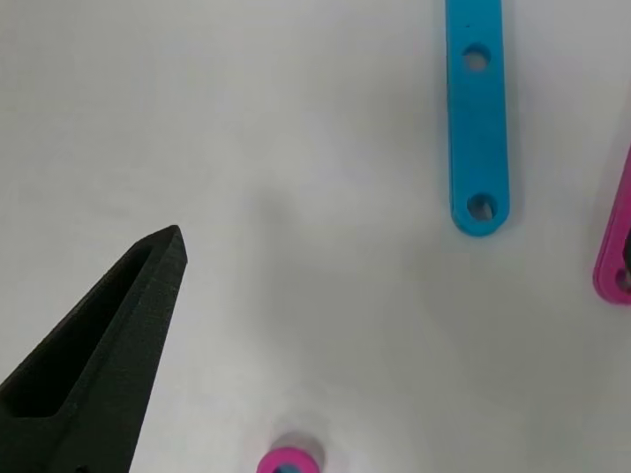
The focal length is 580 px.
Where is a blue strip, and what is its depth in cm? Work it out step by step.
Position in the image: (472, 69)
Edge pixels: (448, 90), (504, 87)
Size in the image = √((504 - 448)² + (90 - 87)²) = 56 px
Real size ≈ 1.9 cm
Depth = focal length · real size / size in the image = 580 · 1.9 / 56 = 19.7 cm
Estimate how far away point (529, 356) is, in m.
0.187
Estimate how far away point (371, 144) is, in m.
0.194
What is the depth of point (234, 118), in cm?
19.6
